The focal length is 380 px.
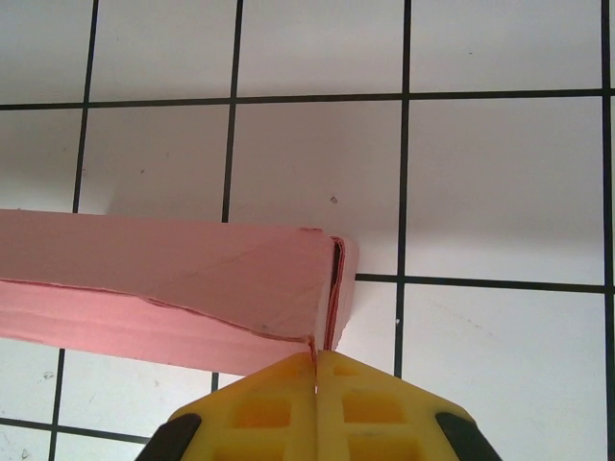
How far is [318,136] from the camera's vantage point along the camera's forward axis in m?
0.215

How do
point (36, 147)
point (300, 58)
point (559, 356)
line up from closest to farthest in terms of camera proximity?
point (559, 356), point (300, 58), point (36, 147)

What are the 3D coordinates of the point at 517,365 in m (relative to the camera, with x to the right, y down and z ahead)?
(0.105, 0.065, 0.188)

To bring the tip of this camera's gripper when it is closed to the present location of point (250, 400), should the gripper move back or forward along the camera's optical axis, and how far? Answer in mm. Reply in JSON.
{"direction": "back", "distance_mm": 22}

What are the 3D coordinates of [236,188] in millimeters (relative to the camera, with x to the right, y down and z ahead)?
(-41, -27, 220)

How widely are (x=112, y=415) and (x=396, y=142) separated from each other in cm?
22.6

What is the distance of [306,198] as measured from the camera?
213 millimetres

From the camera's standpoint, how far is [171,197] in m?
0.227

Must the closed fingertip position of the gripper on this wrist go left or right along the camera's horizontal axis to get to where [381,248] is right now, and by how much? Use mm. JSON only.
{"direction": "right", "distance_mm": 38}

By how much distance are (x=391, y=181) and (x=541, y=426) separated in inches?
5.63

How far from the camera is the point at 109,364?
22.4cm

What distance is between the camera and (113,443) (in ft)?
0.719

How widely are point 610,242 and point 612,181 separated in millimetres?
31

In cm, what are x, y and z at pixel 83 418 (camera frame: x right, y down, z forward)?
(-13.3, 10.9, 22.4)

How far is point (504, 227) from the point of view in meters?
0.195

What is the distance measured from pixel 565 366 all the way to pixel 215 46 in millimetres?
260

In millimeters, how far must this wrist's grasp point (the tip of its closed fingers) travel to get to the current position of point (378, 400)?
26

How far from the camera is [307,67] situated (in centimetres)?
22.0

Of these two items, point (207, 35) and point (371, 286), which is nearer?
point (371, 286)

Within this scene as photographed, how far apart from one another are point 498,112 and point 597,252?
0.282 feet

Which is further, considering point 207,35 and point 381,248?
point 207,35

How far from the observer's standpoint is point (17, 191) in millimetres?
245

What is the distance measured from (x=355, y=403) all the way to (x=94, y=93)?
25.6 cm

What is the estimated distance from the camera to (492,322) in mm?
192

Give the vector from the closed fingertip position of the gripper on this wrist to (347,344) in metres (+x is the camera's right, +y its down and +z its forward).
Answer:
(0.019, 0.024, 0.110)

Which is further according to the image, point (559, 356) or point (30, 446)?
point (30, 446)

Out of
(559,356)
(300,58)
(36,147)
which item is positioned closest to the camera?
(559,356)
